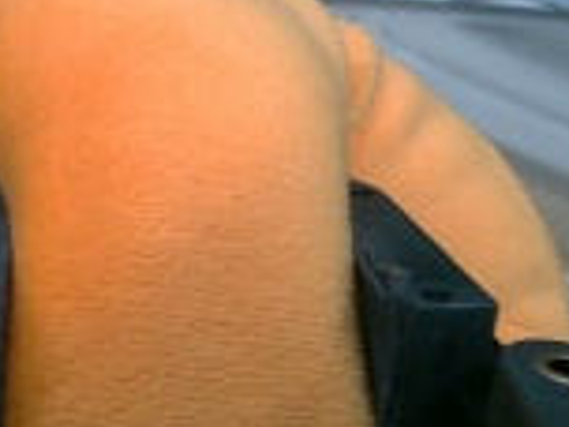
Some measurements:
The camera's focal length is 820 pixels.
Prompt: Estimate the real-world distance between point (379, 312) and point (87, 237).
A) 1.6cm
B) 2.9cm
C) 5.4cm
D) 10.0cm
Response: B) 2.9cm

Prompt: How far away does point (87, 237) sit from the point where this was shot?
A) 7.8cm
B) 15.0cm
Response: A) 7.8cm

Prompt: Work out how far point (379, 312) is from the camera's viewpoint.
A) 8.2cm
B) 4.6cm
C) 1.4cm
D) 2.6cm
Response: A) 8.2cm

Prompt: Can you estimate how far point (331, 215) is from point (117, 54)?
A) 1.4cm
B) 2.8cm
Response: B) 2.8cm

